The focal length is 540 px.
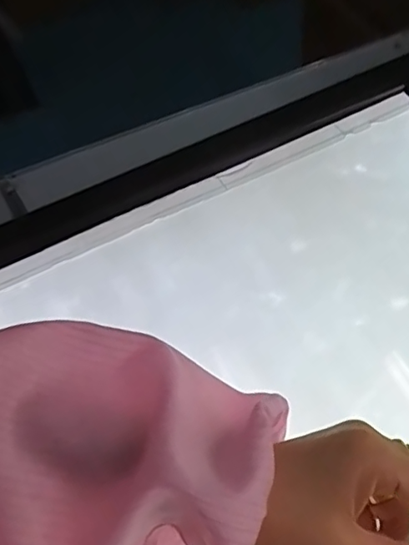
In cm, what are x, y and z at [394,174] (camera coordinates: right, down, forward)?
(15.9, -8.1, 44.2)

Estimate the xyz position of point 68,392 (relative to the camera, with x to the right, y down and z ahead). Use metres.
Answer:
(-0.069, 0.062, 0.286)

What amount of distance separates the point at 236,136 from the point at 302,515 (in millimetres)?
319

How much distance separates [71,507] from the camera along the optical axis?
26.6cm

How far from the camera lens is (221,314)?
0.387 metres

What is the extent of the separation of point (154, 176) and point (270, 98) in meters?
0.180

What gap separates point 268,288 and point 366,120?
19.7 centimetres

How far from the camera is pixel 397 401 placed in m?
0.340

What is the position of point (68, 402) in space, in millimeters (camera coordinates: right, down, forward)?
(-68, 67, 284)

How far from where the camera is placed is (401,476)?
237 millimetres

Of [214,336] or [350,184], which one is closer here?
[214,336]

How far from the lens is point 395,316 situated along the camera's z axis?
0.371 meters

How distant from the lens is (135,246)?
424 mm

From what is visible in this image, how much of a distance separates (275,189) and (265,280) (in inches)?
3.44

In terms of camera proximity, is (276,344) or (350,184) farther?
(350,184)

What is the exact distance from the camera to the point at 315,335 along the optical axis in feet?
1.215

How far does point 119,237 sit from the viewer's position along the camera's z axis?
43.1cm

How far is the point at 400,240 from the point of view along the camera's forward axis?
404 mm

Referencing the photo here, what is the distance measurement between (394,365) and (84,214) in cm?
25.9

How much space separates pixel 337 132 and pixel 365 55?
0.536 ft
